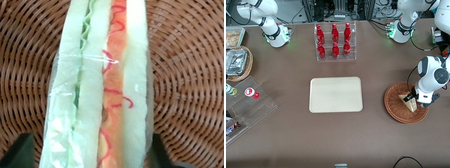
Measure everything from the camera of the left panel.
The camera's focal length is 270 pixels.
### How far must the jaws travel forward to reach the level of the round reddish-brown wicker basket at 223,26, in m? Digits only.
0.053

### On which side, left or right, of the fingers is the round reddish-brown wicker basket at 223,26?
right

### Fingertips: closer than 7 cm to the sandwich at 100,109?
Yes.

